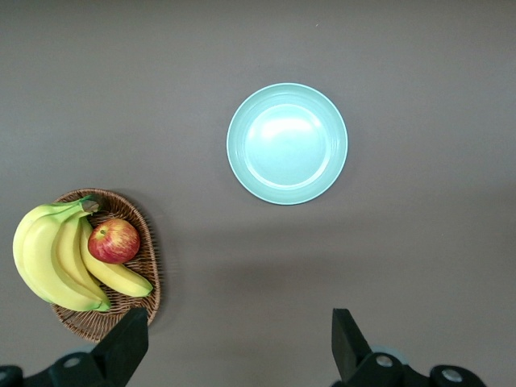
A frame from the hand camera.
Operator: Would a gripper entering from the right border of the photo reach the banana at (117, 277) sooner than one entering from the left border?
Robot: No.
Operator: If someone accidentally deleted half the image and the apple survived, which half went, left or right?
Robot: Right.
